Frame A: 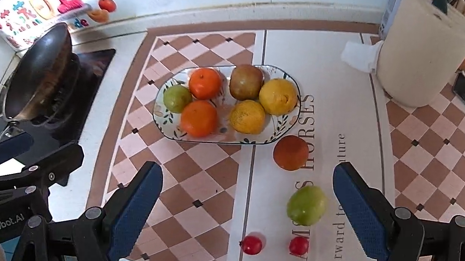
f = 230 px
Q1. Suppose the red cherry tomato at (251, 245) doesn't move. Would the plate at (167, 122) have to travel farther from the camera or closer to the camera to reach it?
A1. closer

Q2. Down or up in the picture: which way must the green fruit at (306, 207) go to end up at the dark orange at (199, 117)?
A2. up

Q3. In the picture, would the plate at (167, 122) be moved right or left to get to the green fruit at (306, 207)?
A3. right

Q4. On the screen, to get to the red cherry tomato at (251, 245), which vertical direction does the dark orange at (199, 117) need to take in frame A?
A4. down

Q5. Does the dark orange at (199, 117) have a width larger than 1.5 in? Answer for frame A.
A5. yes

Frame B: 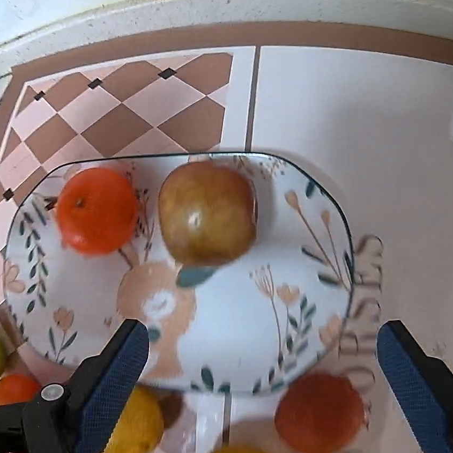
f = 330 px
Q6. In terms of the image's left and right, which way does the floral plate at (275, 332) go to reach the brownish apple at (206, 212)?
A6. left

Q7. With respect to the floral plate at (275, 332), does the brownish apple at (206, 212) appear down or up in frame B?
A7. up

